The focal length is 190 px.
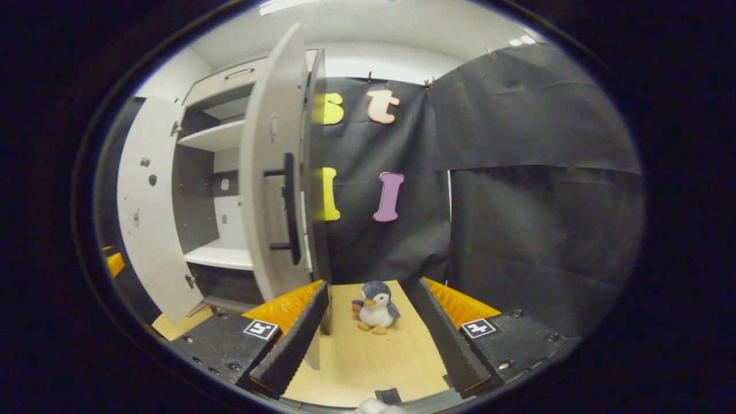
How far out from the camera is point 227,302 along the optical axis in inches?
16.85

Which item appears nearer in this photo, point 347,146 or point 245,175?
point 245,175

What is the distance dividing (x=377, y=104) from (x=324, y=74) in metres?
0.490

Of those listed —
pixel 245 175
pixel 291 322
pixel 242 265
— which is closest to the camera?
pixel 291 322

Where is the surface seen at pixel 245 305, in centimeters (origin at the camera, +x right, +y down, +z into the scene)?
(-42.2, 37.0, 44.5)

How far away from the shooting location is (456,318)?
0.267 ft

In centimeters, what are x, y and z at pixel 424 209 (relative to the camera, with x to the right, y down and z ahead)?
(31.0, -1.1, 98.5)

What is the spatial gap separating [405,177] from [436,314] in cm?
92.3

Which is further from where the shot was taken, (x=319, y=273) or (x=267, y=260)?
(x=319, y=273)

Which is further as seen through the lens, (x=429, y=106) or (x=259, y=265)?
(x=429, y=106)

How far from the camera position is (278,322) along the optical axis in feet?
0.252

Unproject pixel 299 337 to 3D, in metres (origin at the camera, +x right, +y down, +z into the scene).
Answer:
(-0.037, 0.077, 0.071)

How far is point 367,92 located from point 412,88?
29.8cm

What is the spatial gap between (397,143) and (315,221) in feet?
2.319

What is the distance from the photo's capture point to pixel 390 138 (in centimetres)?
93.1

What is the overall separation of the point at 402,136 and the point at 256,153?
2.997 ft

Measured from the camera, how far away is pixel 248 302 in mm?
465

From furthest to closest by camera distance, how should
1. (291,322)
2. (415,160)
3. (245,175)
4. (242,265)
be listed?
(415,160) > (242,265) > (245,175) > (291,322)

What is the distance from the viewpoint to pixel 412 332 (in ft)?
1.672

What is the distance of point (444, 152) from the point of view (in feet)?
2.847

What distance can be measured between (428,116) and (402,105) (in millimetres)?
171

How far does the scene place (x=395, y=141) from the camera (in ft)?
3.047

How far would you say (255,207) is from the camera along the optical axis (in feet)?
0.531
